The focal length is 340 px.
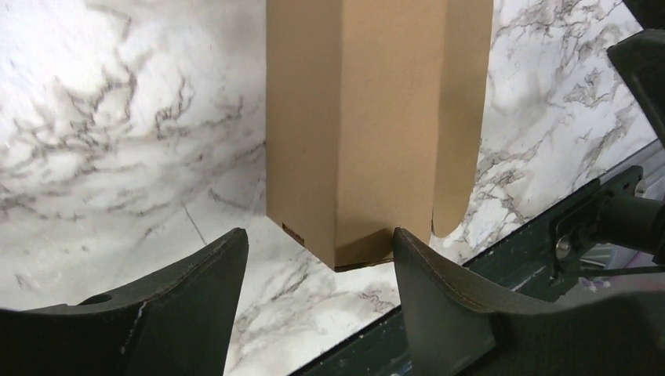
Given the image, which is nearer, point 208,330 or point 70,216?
point 208,330

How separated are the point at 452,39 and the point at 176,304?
0.266 metres

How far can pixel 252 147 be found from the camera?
20.7 centimetres

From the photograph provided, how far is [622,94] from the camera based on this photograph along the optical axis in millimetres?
408

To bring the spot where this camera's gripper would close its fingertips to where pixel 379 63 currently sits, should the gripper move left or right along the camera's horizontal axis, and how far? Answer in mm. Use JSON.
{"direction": "right", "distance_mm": 24}

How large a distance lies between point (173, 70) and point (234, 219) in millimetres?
91

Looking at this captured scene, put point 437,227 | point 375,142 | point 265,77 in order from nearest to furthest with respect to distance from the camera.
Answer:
point 375,142, point 265,77, point 437,227

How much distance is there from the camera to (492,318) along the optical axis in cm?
5.7

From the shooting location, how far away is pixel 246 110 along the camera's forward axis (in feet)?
0.659

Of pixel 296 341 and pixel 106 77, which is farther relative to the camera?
pixel 296 341

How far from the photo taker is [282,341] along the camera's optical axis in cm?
24.5

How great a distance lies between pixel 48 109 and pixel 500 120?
0.326 meters

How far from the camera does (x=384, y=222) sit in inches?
5.84

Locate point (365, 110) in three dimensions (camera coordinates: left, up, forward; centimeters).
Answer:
(-1.2, 3.2, 13.4)

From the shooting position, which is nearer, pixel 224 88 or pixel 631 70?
pixel 631 70

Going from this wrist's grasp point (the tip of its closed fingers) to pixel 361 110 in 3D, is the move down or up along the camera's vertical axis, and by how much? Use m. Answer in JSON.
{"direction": "up", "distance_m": 0.051}

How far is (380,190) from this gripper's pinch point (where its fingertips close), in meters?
0.033

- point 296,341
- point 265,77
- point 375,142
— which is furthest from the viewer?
point 296,341

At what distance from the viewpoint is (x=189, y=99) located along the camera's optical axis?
0.185m

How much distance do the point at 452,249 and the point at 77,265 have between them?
280 mm

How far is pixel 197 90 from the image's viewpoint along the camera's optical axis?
18.6 centimetres

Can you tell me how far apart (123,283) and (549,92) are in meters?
0.395

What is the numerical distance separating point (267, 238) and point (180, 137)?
82 mm

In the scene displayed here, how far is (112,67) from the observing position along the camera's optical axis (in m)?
0.166

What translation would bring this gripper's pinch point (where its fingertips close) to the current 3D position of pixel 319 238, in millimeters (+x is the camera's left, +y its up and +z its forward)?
(0, -2, 3)

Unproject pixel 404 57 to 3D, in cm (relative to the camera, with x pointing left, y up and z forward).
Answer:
(-2.7, 5.4, 13.6)

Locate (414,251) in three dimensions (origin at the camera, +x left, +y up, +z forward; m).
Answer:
(-0.026, -0.020, 0.114)
